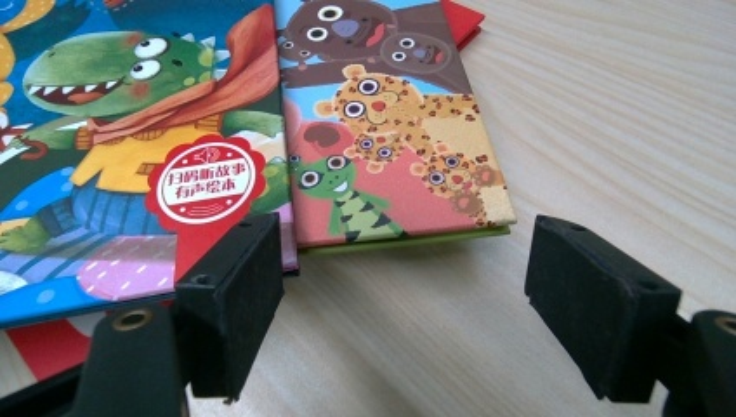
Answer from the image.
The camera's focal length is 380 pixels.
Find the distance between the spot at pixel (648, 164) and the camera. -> 16.3 cm
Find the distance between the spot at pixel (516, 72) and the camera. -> 19.5 cm
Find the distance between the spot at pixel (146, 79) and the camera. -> 14.2 cm
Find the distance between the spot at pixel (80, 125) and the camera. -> 12.5 cm
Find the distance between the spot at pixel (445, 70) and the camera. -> 15.3 cm
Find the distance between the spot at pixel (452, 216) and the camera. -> 11.9 cm
